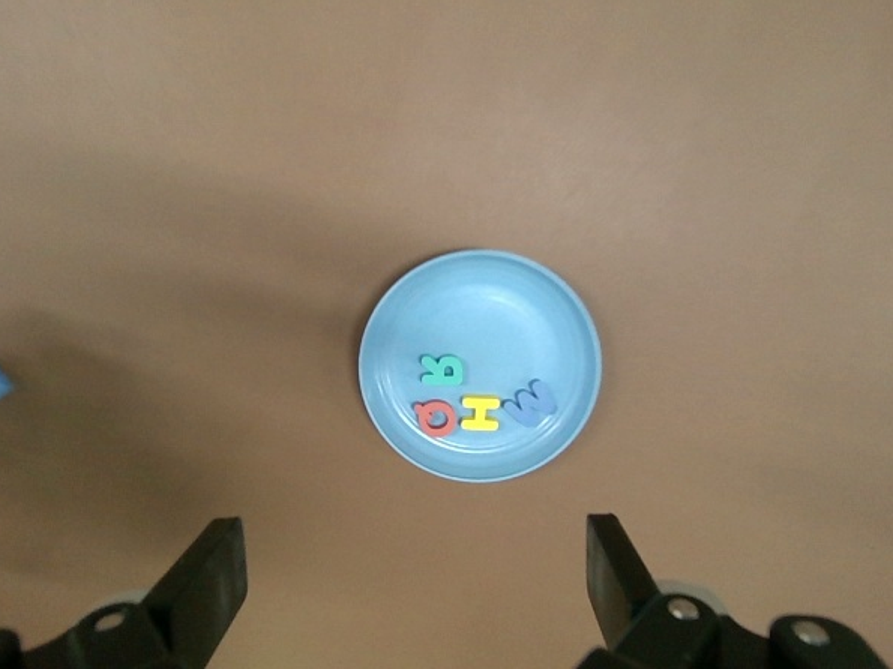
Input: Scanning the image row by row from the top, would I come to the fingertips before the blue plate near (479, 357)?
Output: no
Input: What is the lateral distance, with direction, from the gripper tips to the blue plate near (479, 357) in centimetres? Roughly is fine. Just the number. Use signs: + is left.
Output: -3
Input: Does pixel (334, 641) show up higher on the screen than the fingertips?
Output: no
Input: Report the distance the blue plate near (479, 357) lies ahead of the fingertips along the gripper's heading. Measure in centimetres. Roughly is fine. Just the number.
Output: 33
